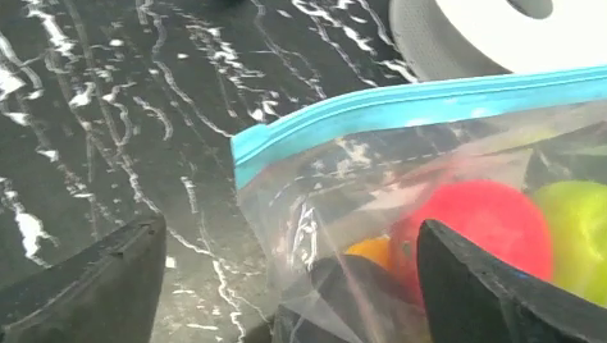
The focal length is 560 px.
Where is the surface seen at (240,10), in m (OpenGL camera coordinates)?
(-0.053, 0.133, -0.458)

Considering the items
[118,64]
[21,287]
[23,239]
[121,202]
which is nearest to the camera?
[21,287]

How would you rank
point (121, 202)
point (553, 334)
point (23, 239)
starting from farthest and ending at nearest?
1. point (121, 202)
2. point (23, 239)
3. point (553, 334)

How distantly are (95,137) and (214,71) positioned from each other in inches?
4.11

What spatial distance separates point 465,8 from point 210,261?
280 millimetres

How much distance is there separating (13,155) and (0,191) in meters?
0.026

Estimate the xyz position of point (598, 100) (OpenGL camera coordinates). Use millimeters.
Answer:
(107, 26, -201)

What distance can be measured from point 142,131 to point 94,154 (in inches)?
1.44

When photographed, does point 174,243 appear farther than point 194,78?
No

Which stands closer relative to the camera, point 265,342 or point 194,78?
point 265,342

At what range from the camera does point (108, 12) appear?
1.371ft

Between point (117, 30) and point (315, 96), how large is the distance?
160 millimetres

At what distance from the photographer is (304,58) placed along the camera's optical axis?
454 mm

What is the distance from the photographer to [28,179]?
0.342 meters

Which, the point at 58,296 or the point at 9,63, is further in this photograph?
the point at 9,63

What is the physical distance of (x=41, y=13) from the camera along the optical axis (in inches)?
15.74

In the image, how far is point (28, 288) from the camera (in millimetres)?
94

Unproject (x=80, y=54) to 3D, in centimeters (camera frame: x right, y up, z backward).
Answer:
(-16.1, 8.4, -39.4)

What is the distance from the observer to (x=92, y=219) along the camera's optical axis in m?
0.343

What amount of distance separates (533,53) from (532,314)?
15.91 inches

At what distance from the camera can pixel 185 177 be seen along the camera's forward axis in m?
0.375

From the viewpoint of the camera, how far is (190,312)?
33.5 centimetres

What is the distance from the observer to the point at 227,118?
406 mm
